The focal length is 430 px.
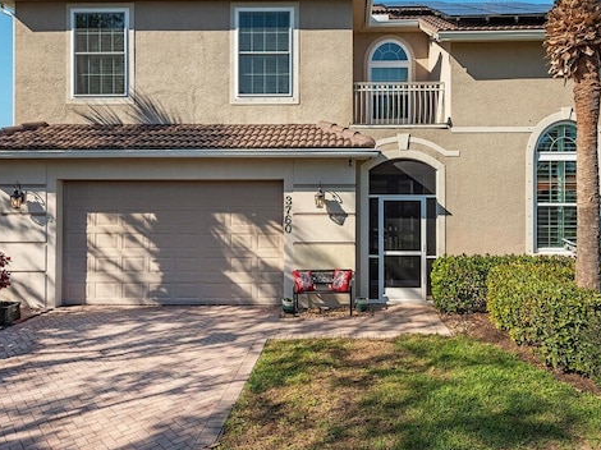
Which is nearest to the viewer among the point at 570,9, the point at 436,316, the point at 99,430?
the point at 99,430

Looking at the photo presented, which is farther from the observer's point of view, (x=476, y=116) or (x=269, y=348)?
(x=476, y=116)

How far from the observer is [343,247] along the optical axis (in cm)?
979

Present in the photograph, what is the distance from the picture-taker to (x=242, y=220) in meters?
10.3

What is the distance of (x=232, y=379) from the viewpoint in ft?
20.9

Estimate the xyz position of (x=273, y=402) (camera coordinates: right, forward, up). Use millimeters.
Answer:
(-325, 5563, -2200)

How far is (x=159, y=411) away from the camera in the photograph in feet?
18.3

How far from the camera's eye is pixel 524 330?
22.4 ft

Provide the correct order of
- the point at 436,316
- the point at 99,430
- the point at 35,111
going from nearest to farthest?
the point at 99,430 → the point at 436,316 → the point at 35,111

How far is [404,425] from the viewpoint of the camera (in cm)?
484

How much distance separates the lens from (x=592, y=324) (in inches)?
217

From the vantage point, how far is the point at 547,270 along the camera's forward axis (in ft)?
25.3

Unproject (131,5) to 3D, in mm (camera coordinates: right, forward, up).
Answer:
(-4202, 10674, 5484)

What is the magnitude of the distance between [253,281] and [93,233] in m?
3.98

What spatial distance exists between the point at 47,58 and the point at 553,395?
12774mm

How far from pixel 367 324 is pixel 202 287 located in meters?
4.06

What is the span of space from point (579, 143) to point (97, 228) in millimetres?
10279

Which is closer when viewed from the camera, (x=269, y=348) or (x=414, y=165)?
(x=269, y=348)

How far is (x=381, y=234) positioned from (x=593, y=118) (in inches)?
203

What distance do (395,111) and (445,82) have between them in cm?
143

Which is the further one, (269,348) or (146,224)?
(146,224)

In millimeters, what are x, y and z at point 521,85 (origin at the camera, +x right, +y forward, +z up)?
(5411, 9885, 3431)

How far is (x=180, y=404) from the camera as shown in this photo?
5715 millimetres
